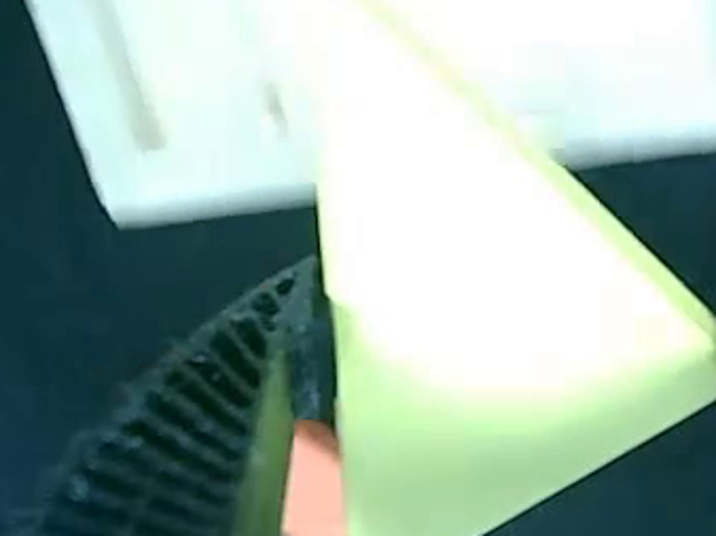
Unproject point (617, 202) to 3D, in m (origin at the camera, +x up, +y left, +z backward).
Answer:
(0.012, -0.050, -0.182)

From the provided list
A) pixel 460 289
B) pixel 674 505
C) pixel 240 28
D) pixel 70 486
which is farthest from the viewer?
pixel 674 505

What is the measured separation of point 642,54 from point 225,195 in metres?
0.08

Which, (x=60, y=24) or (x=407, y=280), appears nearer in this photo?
(x=407, y=280)

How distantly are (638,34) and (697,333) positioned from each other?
0.207 feet

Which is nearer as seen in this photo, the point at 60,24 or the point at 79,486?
the point at 79,486

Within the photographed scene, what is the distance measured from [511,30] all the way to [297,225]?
0.06 m

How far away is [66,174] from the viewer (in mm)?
182

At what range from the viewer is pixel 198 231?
188 mm

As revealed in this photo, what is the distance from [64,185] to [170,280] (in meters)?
0.03

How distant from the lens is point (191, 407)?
0.10 m

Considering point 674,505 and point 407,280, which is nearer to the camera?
point 407,280

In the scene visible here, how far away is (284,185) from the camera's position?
0.18m

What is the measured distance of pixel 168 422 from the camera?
0.10 m

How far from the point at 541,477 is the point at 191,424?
5.4 cm

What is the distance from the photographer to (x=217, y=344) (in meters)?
0.12

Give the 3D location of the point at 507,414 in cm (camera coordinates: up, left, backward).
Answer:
(-1.9, -2.0, -13.0)

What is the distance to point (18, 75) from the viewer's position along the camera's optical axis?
0.563ft

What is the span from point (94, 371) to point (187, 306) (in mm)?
25

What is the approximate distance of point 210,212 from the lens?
18.3 cm

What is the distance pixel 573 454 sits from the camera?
13.2cm

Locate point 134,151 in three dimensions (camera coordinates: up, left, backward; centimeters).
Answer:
(2.1, 4.0, -17.5)

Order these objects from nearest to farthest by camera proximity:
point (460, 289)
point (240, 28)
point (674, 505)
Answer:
point (460, 289), point (240, 28), point (674, 505)
